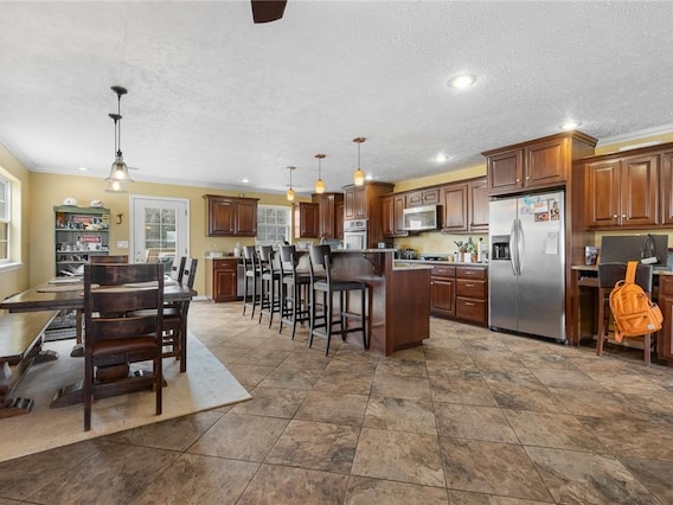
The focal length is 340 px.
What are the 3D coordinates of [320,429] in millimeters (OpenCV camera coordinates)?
(-95, 1077, 2050)

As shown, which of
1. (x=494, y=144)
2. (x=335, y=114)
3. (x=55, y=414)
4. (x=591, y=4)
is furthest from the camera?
(x=494, y=144)

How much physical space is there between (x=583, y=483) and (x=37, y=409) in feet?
10.7

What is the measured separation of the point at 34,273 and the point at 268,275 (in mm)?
4150

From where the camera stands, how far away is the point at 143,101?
10.2 feet

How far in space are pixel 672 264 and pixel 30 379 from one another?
617 cm

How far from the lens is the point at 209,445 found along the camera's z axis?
1.89 m

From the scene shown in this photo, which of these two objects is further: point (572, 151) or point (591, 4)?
point (572, 151)

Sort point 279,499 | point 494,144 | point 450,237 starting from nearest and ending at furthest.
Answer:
point 279,499 → point 494,144 → point 450,237

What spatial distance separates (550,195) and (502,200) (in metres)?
0.58

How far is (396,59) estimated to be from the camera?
7.97 ft

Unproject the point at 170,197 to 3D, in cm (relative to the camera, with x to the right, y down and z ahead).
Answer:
(-334, -111, 679)

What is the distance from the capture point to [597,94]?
115 inches

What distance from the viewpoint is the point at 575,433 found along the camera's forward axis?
78.7 inches

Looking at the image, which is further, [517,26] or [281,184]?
[281,184]

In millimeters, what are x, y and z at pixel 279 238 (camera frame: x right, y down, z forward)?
(-1394, -334, 8222)

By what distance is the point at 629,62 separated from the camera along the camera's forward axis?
2.43 m

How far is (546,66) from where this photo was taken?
2.51 m

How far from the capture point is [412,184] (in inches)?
263

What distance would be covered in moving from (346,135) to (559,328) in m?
3.39

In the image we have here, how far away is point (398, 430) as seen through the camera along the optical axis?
6.65 feet

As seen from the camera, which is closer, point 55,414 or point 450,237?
point 55,414

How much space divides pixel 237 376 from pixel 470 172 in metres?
4.81
